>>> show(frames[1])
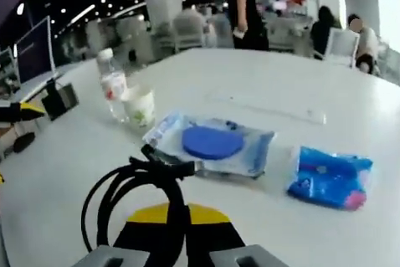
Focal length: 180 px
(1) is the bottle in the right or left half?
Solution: left
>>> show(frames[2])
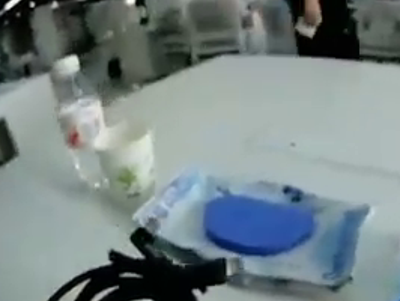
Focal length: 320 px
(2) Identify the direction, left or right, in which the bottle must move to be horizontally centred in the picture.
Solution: right
